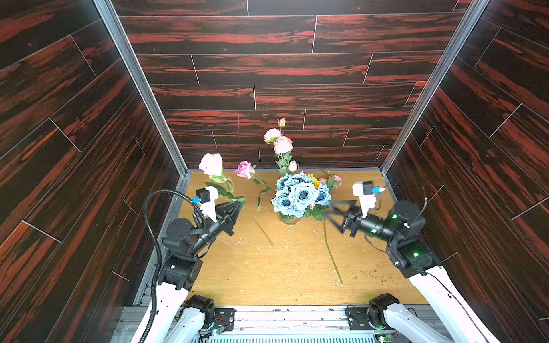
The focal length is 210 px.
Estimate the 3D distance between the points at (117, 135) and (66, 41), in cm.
27.5
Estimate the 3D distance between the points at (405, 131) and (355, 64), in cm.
43.5
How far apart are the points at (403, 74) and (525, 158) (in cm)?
49.3
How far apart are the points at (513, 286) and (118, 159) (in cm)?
129.5
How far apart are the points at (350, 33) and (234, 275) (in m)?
1.000
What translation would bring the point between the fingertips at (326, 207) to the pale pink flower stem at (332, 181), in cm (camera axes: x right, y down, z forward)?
15.2, -9.4, 46.5
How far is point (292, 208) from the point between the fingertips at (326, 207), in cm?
10.4
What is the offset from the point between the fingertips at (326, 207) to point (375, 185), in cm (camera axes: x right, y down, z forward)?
10.9, -6.2, -7.7
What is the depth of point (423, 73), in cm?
84.6
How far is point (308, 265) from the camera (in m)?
0.881
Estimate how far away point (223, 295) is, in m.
0.817
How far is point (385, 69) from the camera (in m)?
0.825
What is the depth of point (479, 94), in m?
0.676
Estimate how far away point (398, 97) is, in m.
0.915
